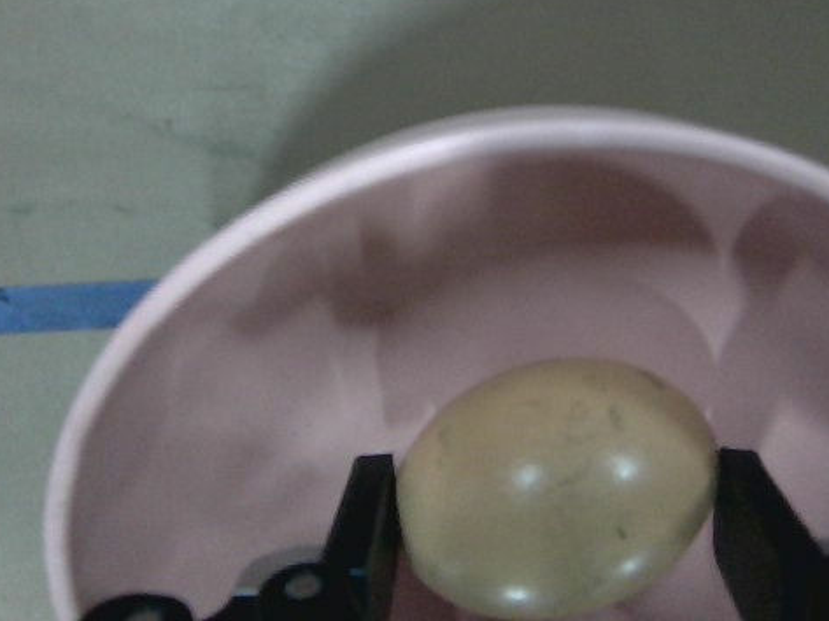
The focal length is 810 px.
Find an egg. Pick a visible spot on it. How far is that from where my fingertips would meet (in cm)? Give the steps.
Where the fingertips would meet: at (551, 494), depth: about 16.0 cm
Egg: at (556, 488), depth: about 12.5 cm
Forward = object depth - fingertip depth = 12.5 - 16.0 = -3.5 cm
Right of the fingertips: about -0.2 cm
Down from the fingertips: about -1.4 cm
Total distance = sqrt(forward^2 + right^2 + down^2) = sqrt((-3.5)^2 + (-0.2)^2 + (-1.4)^2) = 3.8 cm
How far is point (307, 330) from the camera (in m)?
0.14
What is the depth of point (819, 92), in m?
0.15
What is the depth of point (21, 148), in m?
0.14
